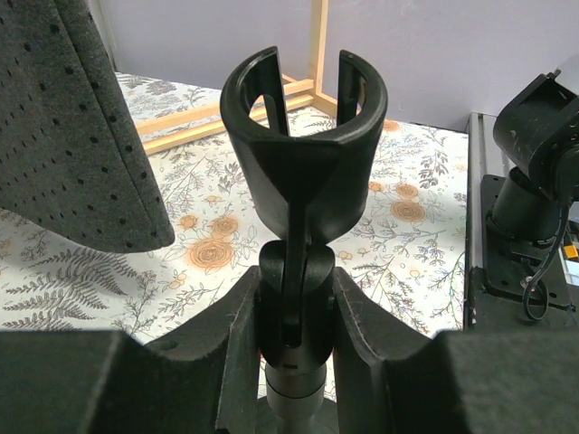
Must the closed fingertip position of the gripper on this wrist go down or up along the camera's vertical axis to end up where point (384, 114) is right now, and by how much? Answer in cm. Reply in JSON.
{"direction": "up", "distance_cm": 4.5}

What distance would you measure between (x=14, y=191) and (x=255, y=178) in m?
0.334

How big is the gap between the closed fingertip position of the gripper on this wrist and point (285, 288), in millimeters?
44

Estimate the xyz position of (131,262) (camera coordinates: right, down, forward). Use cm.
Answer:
(-14.7, 4.3, 36.7)

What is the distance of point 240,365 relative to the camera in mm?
78

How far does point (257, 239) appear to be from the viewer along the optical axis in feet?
1.295

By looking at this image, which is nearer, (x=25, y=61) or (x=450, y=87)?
(x=25, y=61)

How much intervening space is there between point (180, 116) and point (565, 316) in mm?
474

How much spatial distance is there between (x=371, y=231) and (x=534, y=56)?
0.422 meters

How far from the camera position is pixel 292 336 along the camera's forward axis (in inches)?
4.35

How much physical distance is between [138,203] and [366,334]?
0.235 metres

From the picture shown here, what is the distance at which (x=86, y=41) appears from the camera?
22.2 centimetres

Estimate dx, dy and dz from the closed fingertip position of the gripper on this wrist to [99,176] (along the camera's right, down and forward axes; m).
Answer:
(-0.130, -0.047, 0.114)

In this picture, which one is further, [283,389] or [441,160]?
[441,160]

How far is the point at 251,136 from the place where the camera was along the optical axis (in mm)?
88

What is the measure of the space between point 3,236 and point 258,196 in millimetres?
394

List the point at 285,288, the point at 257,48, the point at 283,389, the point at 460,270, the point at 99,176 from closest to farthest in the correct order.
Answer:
1. the point at 285,288
2. the point at 283,389
3. the point at 99,176
4. the point at 460,270
5. the point at 257,48

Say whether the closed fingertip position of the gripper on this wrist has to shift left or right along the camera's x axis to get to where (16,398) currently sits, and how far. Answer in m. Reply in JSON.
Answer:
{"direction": "left", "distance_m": 0.025}

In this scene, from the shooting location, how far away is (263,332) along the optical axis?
117 mm

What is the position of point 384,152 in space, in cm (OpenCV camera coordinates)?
(13.3, -9.0, 53.6)

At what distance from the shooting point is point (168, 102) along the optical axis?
64.9 centimetres

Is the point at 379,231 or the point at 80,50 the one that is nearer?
the point at 80,50

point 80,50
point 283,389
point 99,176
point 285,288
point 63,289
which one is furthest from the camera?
point 63,289

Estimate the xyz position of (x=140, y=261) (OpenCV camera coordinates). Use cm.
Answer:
(-13.8, 4.2, 36.7)

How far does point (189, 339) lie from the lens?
0.252 feet

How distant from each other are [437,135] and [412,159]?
0.094 metres

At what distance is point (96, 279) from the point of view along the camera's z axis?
0.349 m
